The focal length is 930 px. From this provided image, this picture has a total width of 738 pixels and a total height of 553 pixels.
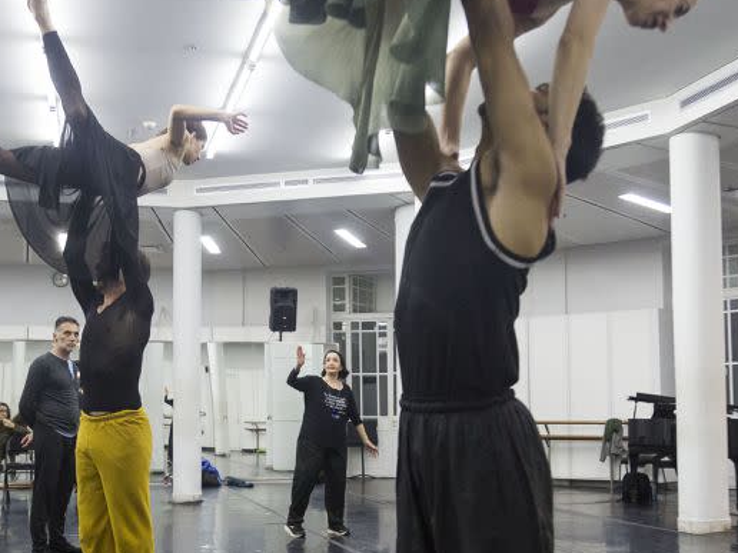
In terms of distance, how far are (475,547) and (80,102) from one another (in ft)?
6.26

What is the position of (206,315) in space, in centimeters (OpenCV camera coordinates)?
(-302, 72, 1715)

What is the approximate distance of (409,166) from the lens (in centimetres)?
165

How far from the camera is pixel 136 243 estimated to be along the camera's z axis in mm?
3371

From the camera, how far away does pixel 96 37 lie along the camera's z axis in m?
7.23

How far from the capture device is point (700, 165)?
8635 millimetres

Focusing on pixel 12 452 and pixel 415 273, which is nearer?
pixel 415 273

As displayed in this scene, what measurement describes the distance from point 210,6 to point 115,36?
3.11 ft

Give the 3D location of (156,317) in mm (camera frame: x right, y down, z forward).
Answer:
(-3903, 761, 16892)

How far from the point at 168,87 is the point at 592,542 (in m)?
5.40

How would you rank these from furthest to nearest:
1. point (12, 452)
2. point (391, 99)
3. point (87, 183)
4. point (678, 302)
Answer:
1. point (12, 452)
2. point (678, 302)
3. point (87, 183)
4. point (391, 99)

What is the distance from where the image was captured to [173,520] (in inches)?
356

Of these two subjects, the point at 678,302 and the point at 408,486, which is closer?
the point at 408,486

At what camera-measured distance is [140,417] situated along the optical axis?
3.84 metres

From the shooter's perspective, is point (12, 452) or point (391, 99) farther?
point (12, 452)

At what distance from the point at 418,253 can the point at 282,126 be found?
8.03m

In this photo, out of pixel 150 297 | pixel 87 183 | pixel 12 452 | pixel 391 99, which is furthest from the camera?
pixel 12 452

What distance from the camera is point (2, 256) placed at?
51.6ft

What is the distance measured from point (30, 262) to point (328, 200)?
793 centimetres

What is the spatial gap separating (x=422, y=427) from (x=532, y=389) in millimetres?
12979

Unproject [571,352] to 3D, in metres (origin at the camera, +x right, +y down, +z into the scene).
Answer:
(3.00, 1.13, 14.02)

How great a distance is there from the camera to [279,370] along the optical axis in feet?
46.5

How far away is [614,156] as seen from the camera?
946 cm
